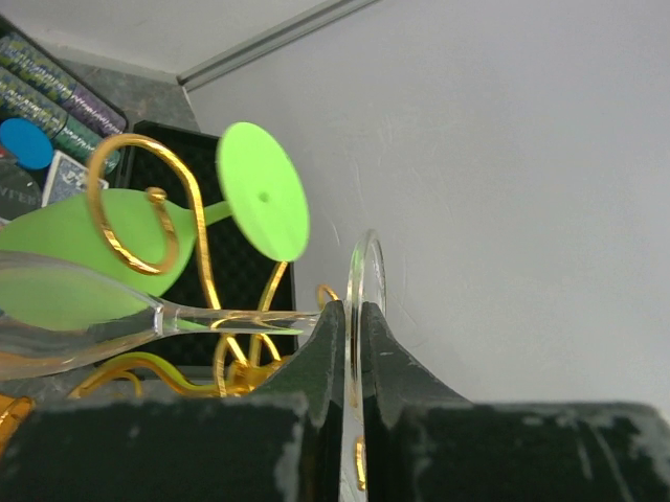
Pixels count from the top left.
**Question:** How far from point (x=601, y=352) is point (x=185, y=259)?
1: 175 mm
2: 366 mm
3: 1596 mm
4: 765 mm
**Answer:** 4

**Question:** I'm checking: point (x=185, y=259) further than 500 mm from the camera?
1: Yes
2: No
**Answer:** 2

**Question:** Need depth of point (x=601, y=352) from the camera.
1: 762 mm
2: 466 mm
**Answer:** 1

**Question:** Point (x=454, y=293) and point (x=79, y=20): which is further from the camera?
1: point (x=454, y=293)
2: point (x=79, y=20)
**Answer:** 1

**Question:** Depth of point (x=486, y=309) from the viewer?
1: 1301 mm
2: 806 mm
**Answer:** 2

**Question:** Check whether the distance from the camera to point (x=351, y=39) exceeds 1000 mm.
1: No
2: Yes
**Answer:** 1

